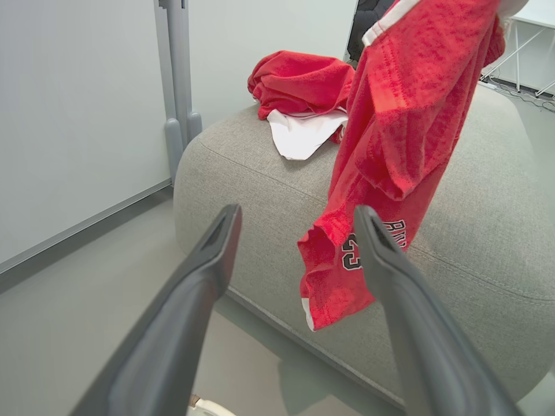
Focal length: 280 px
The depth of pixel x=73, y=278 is 57.4 centimeters.
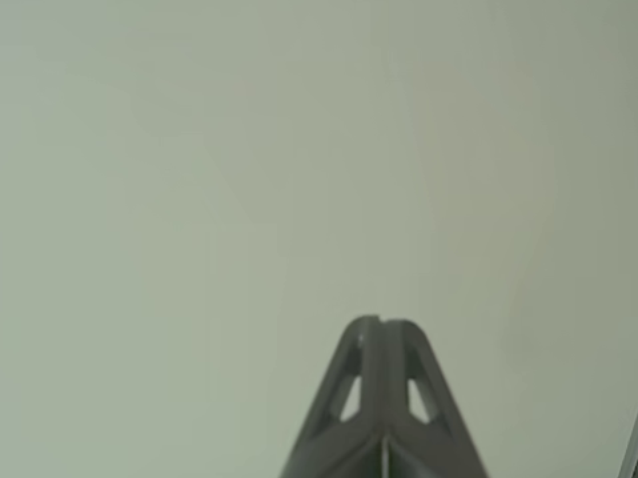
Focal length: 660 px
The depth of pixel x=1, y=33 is 58.8 centimeters.
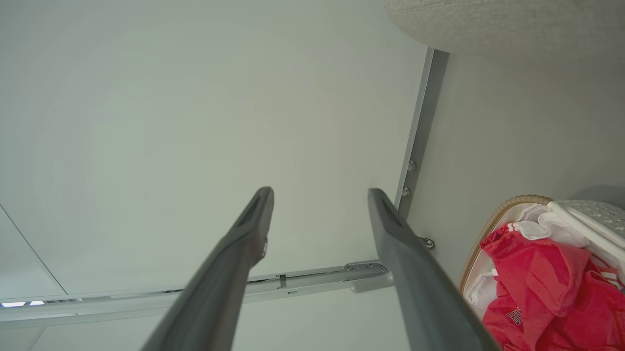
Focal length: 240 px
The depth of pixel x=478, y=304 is 42.5 centimeters.
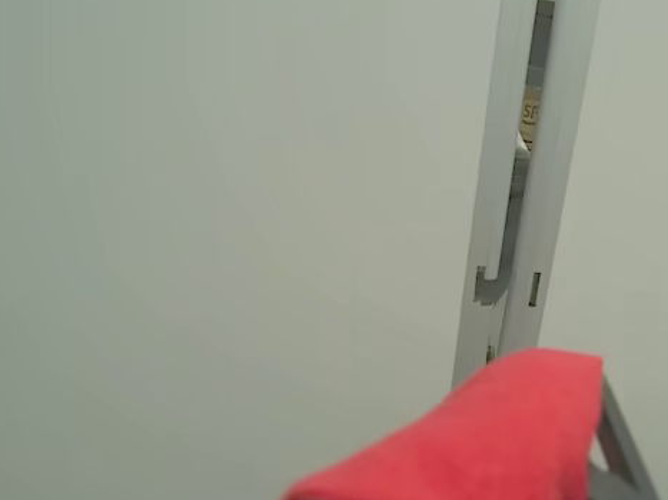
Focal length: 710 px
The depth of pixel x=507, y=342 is 67.0 centimeters.
